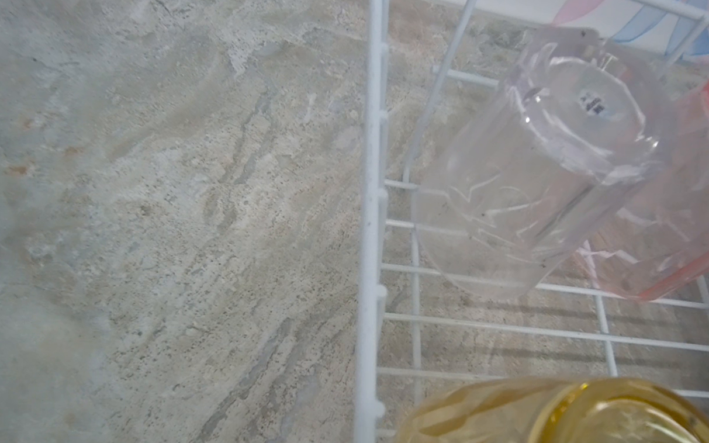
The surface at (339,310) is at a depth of 8 in.
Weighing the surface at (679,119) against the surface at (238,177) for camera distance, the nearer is the surface at (679,119).
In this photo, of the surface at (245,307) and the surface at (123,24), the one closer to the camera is the surface at (245,307).
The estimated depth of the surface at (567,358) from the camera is 9 in.
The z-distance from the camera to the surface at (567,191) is 6 in.
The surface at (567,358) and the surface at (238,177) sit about 9 in from each other.
